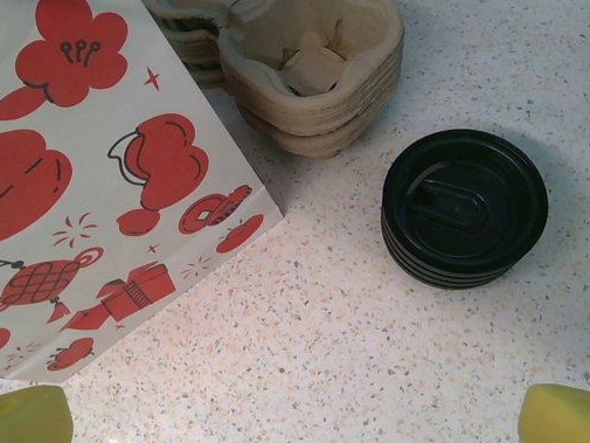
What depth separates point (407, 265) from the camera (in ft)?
0.93

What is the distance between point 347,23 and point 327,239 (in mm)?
146

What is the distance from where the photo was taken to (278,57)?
1.077 feet

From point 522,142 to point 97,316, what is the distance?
312mm

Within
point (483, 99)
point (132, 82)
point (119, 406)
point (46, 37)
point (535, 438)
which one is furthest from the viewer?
point (483, 99)

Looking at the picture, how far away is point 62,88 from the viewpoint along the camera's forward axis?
0.16 m

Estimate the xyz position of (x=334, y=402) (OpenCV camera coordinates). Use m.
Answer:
(0.025, 0.115, 0.285)

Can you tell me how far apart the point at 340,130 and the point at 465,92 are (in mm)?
122

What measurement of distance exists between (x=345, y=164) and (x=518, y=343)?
0.558 feet

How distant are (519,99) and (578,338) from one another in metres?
0.17

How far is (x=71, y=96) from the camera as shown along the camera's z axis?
0.16 metres

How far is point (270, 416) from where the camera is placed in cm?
29.1

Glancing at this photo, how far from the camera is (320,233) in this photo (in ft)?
1.09

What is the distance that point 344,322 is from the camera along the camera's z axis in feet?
1.00

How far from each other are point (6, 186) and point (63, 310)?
10.7 centimetres

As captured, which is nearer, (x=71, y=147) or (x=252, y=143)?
(x=71, y=147)

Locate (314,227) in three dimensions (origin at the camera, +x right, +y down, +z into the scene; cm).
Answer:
(1.4, 0.4, 33.7)

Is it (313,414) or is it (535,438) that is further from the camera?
(313,414)

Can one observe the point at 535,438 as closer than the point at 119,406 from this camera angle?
Yes

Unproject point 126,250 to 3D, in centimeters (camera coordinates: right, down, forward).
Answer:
(-9.4, 1.6, 25.2)

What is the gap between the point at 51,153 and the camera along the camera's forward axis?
0.18m

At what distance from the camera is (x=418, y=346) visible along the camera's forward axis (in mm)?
288

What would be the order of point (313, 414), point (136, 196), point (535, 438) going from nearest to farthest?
point (535, 438) → point (136, 196) → point (313, 414)
